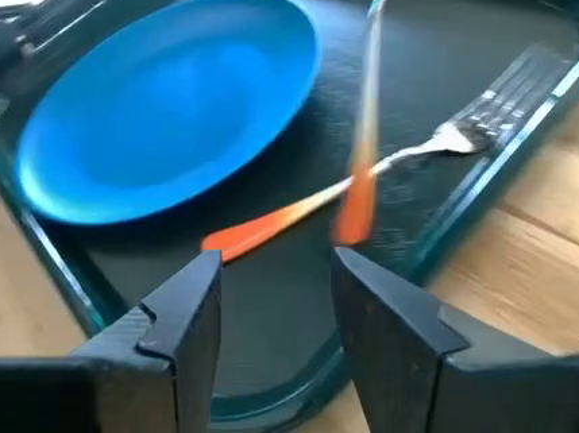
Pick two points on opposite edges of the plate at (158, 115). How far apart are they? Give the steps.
Actual span ≈ 23.7 cm
Edge pixels: (25, 195), (310, 20)
Span in the image = √((310 − 25)² + (195 − 20)²) = 334 px
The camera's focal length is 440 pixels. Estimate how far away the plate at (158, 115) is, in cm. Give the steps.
Depth = focal length × actual span / span in the image = 440 × 23.7 / 334 = 31.2 cm
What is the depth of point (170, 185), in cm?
28.1
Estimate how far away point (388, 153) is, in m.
0.249
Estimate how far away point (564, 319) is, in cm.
17.1
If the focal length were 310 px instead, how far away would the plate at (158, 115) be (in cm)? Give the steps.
Depth = focal length × actual span / span in the image = 310 × 23.7 / 334 = 22.0 cm
